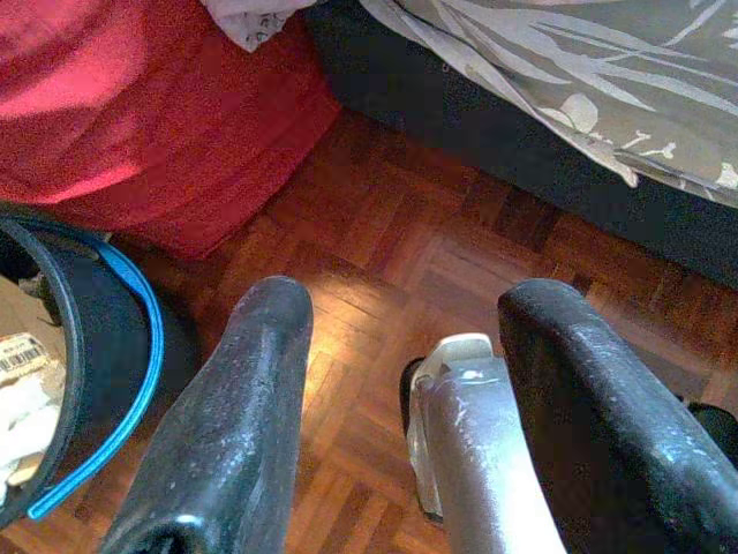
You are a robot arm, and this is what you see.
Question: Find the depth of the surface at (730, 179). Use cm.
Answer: 34 cm

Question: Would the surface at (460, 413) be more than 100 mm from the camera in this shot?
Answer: yes

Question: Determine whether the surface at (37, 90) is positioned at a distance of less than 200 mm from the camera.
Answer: no

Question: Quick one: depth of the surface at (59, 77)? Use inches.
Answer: 12 in

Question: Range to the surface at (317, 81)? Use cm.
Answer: 57 cm

